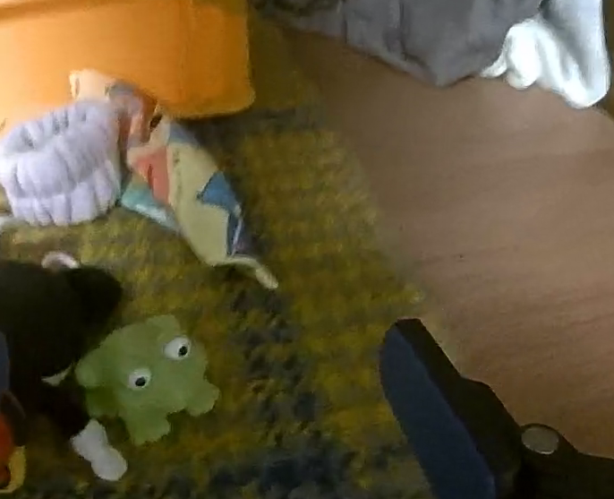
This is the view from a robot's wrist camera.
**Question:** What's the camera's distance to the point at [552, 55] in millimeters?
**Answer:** 442 mm

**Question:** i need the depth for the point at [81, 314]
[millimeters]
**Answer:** 218 mm

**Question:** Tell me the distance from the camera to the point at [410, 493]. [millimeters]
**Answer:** 198 mm

